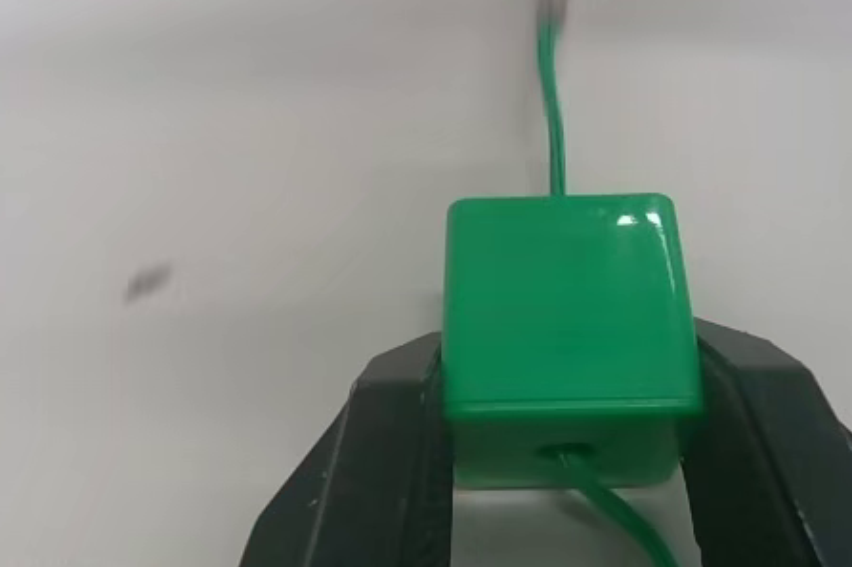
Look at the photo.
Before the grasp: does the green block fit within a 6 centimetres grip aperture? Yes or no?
Yes.
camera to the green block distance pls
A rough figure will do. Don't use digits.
Eight centimetres.
